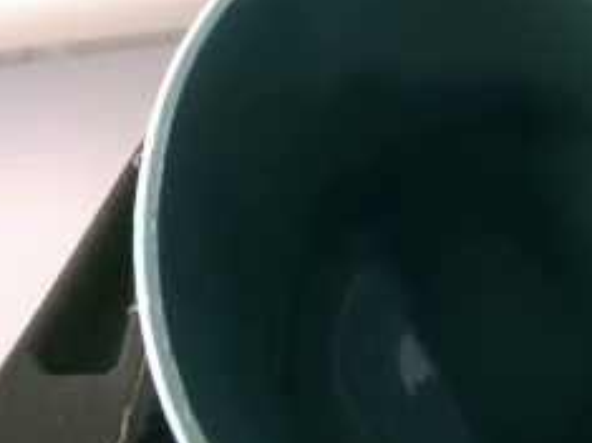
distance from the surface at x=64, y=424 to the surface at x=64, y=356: 1.1 cm
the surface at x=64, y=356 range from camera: 9.2 cm
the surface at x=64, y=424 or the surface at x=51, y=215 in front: The surface at x=64, y=424
